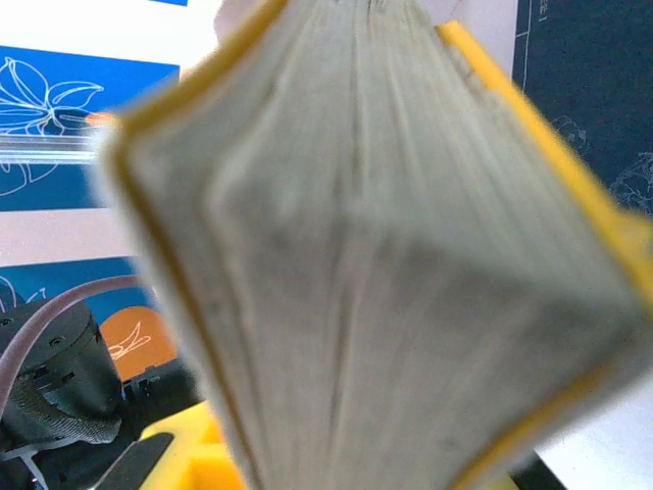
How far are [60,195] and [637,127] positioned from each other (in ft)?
3.022

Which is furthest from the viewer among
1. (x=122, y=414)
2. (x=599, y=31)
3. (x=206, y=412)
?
(x=122, y=414)

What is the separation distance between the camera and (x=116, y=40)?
596mm

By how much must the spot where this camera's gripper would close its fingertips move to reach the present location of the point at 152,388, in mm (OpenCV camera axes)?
(-114, 60, 167)

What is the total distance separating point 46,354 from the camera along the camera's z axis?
0.653 feet

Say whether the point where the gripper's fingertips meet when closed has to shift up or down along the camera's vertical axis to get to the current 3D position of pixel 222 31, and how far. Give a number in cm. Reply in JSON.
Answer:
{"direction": "up", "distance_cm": 36.3}

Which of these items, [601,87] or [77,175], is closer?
[601,87]

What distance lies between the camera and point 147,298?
31.91 inches

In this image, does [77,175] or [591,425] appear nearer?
[591,425]

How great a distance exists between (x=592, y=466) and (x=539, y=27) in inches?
9.30

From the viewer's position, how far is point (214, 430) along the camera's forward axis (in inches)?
2.54

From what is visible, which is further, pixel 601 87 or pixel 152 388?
pixel 152 388

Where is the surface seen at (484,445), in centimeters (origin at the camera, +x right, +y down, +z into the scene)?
(2.4, 3.0, 6.0)

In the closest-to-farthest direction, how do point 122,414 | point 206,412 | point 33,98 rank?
1. point 206,412
2. point 122,414
3. point 33,98

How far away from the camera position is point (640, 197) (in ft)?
0.567

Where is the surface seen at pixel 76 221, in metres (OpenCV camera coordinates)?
(-0.501, -0.048, 0.802)

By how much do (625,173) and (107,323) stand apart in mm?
832

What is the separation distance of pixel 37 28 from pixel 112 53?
0.314 ft

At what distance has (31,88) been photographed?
2.169ft

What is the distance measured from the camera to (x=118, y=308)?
0.786 m

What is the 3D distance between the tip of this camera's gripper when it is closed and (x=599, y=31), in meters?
0.204

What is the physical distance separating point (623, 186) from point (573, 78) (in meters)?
0.060

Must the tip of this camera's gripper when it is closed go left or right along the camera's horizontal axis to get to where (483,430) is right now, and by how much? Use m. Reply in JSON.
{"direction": "right", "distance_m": 0.024}

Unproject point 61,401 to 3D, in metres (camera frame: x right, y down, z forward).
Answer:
(-0.137, 0.082, 0.207)

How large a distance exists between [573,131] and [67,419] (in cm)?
30.3

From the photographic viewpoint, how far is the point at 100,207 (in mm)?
826

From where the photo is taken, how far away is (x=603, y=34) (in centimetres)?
18.3
